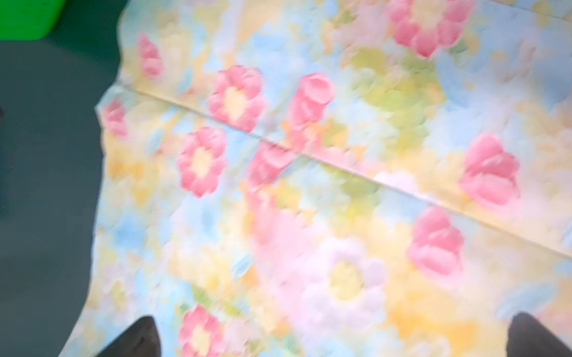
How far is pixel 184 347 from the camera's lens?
301 mm

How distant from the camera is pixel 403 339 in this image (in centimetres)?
20.9

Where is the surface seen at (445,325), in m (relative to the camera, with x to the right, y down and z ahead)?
(0.089, 0.075, 0.195)

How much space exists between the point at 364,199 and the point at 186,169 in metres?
0.148

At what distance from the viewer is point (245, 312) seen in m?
0.267

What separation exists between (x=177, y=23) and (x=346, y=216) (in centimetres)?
19.7

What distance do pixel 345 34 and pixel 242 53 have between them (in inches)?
3.11

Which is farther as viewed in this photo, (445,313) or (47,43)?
(47,43)

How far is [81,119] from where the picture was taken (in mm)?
359

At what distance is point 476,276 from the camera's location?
184mm

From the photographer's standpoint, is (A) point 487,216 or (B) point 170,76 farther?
(B) point 170,76

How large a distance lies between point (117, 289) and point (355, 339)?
0.223 m

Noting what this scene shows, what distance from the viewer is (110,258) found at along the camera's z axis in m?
0.343

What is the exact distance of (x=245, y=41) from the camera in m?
0.250

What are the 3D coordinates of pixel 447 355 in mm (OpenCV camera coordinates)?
(90, 90, 196)

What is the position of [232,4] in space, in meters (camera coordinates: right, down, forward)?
(-0.038, -0.120, 0.254)

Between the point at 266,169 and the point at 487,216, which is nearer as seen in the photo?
the point at 487,216

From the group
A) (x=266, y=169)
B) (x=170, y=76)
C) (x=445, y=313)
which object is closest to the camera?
(x=445, y=313)

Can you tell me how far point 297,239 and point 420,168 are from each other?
3.62 inches

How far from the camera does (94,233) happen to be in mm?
354

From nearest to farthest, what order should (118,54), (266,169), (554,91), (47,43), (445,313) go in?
(554,91), (445,313), (266,169), (118,54), (47,43)

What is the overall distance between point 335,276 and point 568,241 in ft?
0.415

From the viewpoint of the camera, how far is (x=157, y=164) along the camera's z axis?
30.5cm
